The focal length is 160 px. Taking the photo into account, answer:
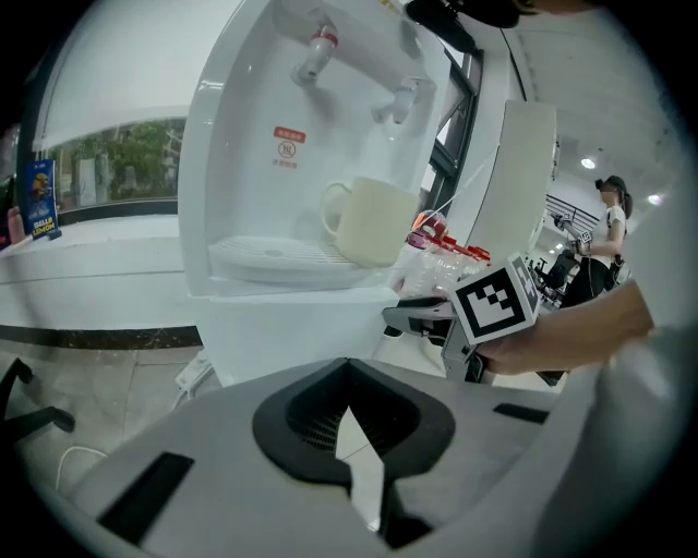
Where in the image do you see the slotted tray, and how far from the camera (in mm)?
(273, 257), 153 mm

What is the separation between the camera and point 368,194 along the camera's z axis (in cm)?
15.4

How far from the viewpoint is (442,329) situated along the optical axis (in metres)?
0.182

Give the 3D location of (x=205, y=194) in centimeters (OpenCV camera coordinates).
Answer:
(-12.8, -7.6, 11.0)

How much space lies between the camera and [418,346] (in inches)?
29.20

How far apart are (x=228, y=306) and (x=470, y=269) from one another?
3.152ft

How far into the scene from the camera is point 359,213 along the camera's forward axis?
16.6 cm

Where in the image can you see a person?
[612, 217]

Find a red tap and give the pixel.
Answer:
(315, 53)

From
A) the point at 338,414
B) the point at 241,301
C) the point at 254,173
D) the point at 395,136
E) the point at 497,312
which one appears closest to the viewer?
the point at 338,414

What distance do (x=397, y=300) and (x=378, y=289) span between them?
36mm

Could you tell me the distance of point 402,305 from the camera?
0.894ft

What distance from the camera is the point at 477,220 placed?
101.8 cm

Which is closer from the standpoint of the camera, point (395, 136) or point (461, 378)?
point (461, 378)

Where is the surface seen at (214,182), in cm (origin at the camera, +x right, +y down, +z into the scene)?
(-12.4, -9.0, 11.4)

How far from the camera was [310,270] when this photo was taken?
17.3 centimetres

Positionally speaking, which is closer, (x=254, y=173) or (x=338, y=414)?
(x=338, y=414)

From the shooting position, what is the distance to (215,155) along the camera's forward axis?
101 millimetres

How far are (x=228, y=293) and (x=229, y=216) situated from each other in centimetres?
8.5

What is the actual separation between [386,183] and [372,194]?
17 mm
